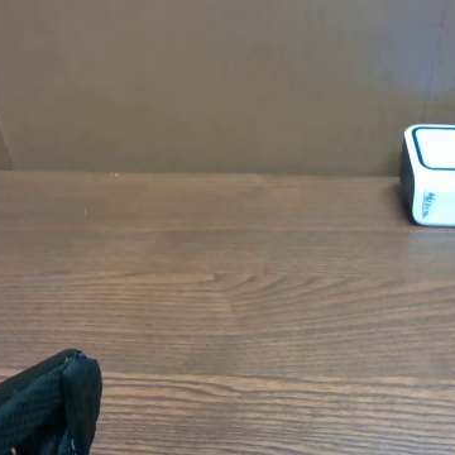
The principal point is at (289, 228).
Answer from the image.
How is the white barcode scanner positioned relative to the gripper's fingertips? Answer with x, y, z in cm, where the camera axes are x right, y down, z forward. 18.2, -9.3, 37.6
